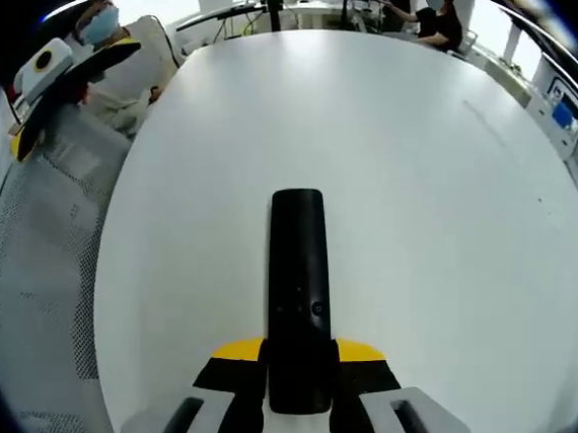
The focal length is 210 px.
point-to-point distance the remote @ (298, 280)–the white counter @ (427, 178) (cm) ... 15.9
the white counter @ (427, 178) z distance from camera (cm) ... 17.5
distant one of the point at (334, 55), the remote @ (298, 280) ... point at (334, 55)
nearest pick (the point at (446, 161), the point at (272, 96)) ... point at (446, 161)
